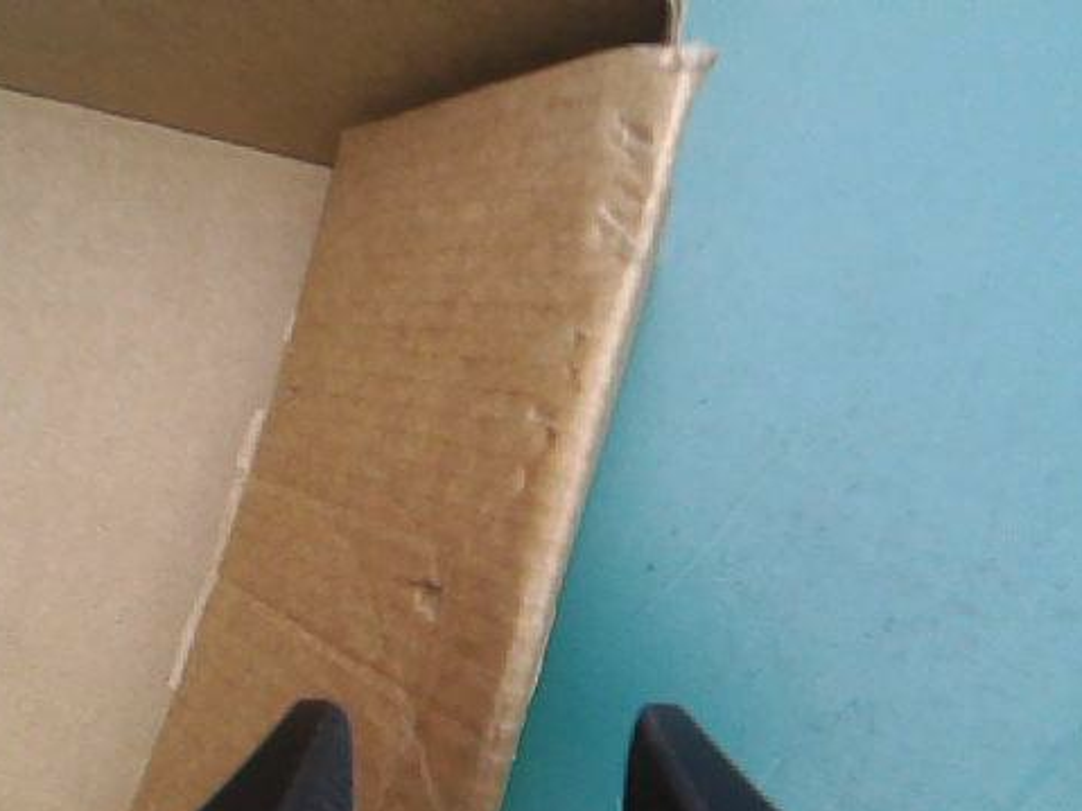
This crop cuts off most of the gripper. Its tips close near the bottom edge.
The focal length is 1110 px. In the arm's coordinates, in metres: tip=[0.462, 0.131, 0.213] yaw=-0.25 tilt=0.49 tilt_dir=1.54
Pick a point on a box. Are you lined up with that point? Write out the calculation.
Box: pixel (188, 382)
Spot straight below the gripper: (497, 766)
Gap right in the image ≈ -0.083 m
Gap up in the image ≈ 0.071 m
Image right, in the arm's axes = (cos(yaw), sin(yaw)) = (cos(-0.25), sin(-0.25)) = (0.969, -0.247)
Image up, in the arm's axes = (-sin(yaw), cos(yaw)) = (0.247, 0.969)
Move = gap right × image right + gap up × image up = -0.083 × (0.969, -0.247) + 0.071 × (0.247, 0.969) = (-0.063, 0.089) m
Goal = tip + move = (0.462, 0.131) + (-0.063, 0.089) = (0.399, 0.220) m
Length of the move = √((-0.063)² + 0.089²) = 0.109 m
Lined up (within 0.02 m)? 0.109 ≥ 0.02, so no
